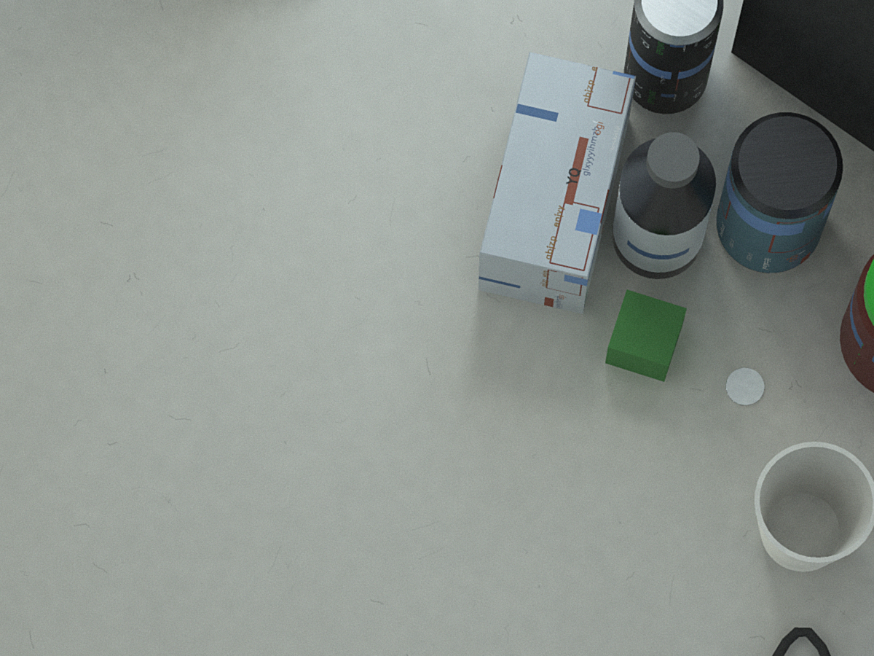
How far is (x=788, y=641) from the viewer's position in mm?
2023

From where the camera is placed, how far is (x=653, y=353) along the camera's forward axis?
6.685 ft

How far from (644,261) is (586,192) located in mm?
67

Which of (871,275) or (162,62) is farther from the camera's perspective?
(162,62)

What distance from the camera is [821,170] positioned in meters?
1.980

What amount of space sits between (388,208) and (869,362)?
0.316 m

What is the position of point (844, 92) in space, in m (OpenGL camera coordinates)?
(0.249, 0.144, -2.059)

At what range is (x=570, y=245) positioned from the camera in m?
2.012

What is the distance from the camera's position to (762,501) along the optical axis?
1.996m

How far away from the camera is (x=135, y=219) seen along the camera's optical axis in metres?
2.101

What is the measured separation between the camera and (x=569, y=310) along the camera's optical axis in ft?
6.835

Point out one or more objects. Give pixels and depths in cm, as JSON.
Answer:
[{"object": "can", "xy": [778, 192], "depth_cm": 197.7}, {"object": "cup", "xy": [813, 505], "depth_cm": 204.7}]

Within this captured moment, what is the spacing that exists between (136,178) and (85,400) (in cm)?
14.5

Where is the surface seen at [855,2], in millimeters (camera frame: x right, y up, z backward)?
(240, 186, -1930)

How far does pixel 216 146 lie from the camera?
6.935 ft

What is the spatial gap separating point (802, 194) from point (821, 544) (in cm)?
22.0
